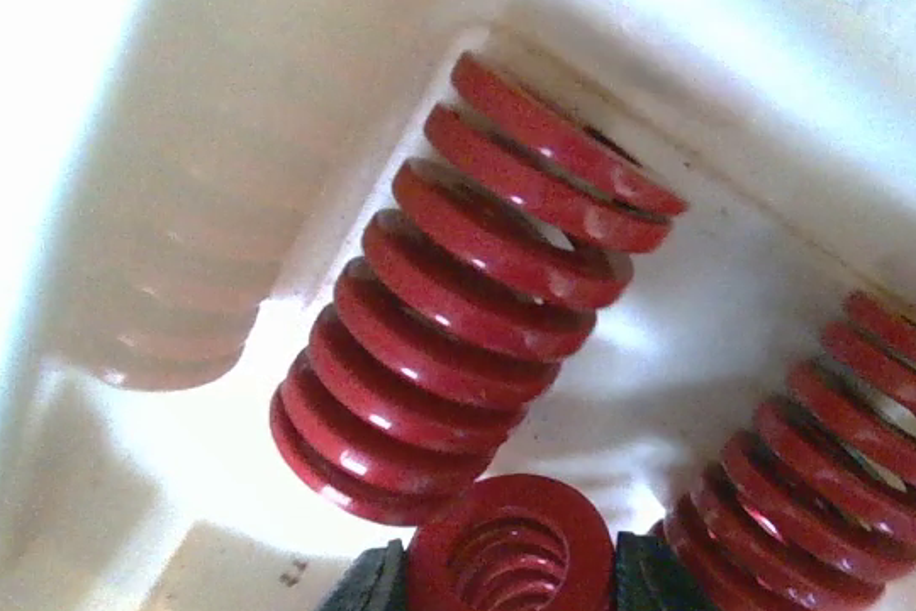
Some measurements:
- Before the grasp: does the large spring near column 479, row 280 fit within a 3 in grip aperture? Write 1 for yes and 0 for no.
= 1
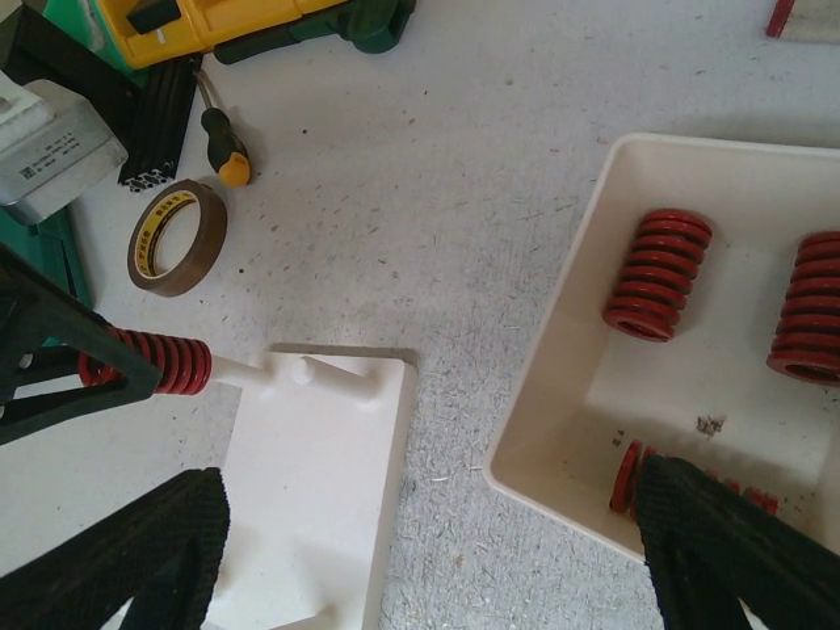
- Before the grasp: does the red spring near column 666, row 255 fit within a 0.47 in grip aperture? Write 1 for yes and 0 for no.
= 0
